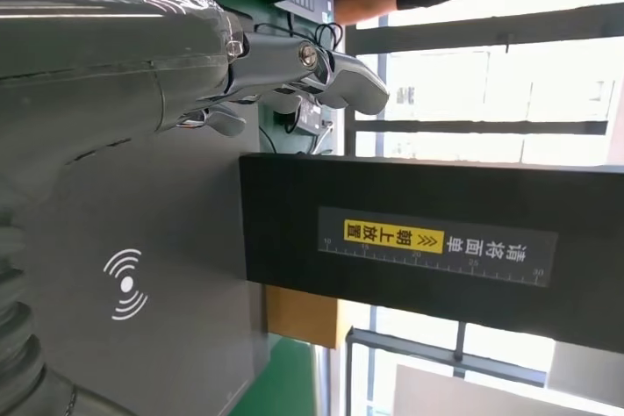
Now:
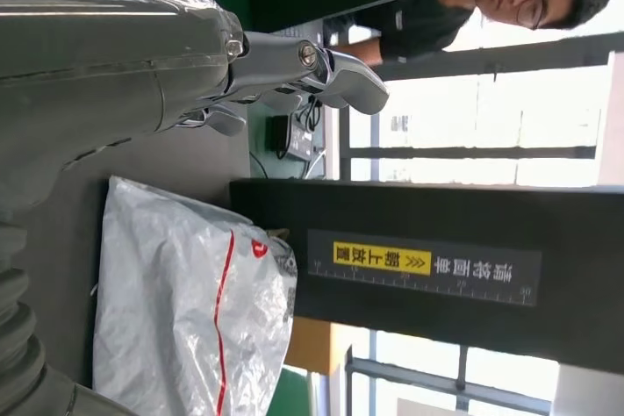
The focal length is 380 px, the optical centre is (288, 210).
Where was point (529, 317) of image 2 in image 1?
[540, 297]
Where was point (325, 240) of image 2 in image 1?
[336, 217]
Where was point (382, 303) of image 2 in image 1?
[391, 281]
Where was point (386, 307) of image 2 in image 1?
[395, 285]
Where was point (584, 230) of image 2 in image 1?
[603, 211]
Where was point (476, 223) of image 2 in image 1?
[491, 202]
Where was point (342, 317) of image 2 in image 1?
[350, 294]
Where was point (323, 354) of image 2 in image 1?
[331, 328]
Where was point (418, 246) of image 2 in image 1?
[430, 225]
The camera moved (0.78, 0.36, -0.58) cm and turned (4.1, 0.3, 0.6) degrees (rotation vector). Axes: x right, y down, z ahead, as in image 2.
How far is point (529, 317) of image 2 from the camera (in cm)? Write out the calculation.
Match in image 1: (540, 297)
Lens distortion: small
With the camera's turn undone = (540, 297) rotated by (-4.1, -0.3, -0.6) degrees = (543, 323)
Disparity in x = 543 - 529 = 14 px
Pixels from centre = 543 - 288 = 255 px
Depth = (focal length · move right - pixels from centre · move ahead) / disparity = (380 · 0.78 - 255 · (-0.58)) / 14 = (296.4 - (-147.9)) / 14 = 444.3 / 14 = 31.7 cm
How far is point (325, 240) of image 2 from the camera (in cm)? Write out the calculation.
Match in image 1: (336, 217)
Lens distortion: small
With the camera's turn undone = (336, 217) rotated by (-4.1, -0.3, -0.6) degrees = (334, 244)
Disparity in x = 334 - 325 = 9 px, too small to triangulate
Depth by eye ≈ 38.3 cm
